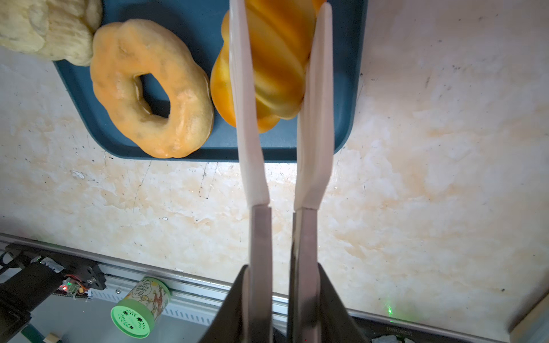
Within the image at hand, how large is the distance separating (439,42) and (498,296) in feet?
0.90

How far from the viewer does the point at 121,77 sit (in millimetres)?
157

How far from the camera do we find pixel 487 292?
0.22m

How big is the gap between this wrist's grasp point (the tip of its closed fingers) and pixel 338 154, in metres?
0.12

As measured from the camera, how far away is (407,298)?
0.810 feet

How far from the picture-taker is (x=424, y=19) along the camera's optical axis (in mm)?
129

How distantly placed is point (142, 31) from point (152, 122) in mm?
66

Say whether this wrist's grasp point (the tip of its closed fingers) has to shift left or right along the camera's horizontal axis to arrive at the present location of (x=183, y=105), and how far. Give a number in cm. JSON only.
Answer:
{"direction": "left", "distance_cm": 7.4}

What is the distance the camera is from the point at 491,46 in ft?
0.42

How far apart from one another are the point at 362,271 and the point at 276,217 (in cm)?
12.6

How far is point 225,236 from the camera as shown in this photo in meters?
0.26

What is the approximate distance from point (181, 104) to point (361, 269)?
10.26 inches

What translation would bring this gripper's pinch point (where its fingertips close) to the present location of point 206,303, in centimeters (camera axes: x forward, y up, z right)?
(24.6, -17.4, -12.7)

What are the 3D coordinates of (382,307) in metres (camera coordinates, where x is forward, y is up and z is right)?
(0.264, -0.180, 0.142)

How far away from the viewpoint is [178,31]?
0.513ft

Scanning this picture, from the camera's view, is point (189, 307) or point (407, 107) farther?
point (189, 307)

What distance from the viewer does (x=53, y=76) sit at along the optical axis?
20.2 cm

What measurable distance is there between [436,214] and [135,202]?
35.8cm

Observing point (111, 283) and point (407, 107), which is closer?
point (407, 107)

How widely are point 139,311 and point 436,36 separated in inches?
17.93

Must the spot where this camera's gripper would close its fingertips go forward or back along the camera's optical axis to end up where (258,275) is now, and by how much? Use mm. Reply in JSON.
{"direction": "back", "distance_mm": 29}

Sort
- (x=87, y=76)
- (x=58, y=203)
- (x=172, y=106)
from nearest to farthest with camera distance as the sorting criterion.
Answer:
(x=172, y=106) → (x=87, y=76) → (x=58, y=203)

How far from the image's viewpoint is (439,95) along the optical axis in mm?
146

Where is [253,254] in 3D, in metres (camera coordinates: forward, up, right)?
(0.067, -0.028, -0.009)

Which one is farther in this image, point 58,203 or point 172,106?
point 58,203

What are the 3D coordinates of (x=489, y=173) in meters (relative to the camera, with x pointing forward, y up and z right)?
(0.164, -0.005, 0.180)

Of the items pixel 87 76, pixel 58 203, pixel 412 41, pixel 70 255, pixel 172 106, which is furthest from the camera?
pixel 70 255
